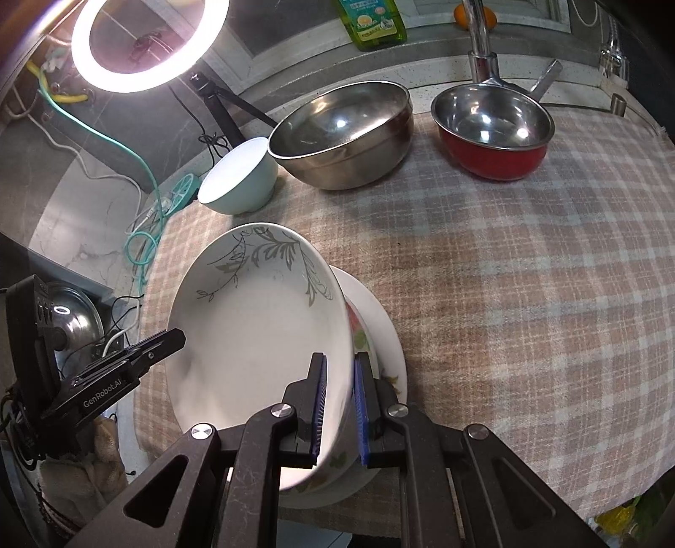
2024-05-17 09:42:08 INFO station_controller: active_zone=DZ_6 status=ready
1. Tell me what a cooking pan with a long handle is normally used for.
It is used for heating and cooking food on a stove.
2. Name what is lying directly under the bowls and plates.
A checked tablecloth
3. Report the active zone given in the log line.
DZ_6
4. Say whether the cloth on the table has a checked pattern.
Yes, the cloth has a checked pattern.
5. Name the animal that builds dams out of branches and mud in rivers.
The beaver
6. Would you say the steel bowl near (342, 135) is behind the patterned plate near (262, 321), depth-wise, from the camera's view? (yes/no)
Yes.
